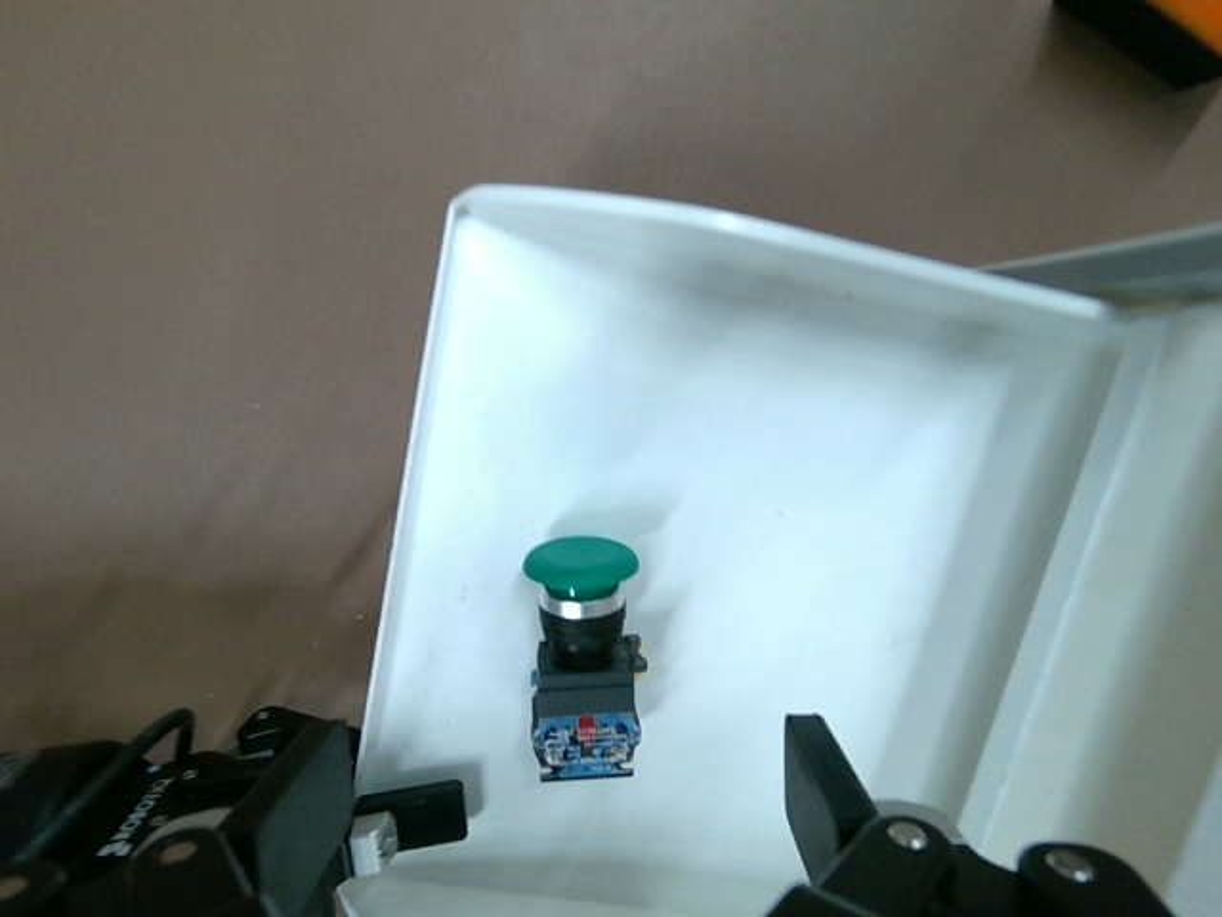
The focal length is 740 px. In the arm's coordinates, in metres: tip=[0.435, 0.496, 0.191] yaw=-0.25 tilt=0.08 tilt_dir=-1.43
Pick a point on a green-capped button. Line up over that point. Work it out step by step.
Green-capped button: pixel (579, 568)
Spot straight below the gripper: (571, 601)
Offset right in the picture ≈ 0.003 m
Offset up in the picture ≈ 0.009 m
Picture right, in the arm's axes = (cos(yaw), sin(yaw)) = (cos(-0.25), sin(-0.25)) = (0.969, -0.247)
Picture up, in the arm's axes = (-sin(yaw), cos(yaw)) = (0.247, 0.969)
Move = offset right · picture right + offset up · picture up = 0.003 · (0.969, -0.247) + 0.009 · (0.247, 0.969) = (0.005, 0.008) m
Target = tip + move = (0.435, 0.496) + (0.005, 0.008) = (0.440, 0.504) m
Length of the move = √(0.005² + 0.008²) = 0.009 m
Lined up before the move (within 0.02 m)? 0.009 < 0.02, so yes
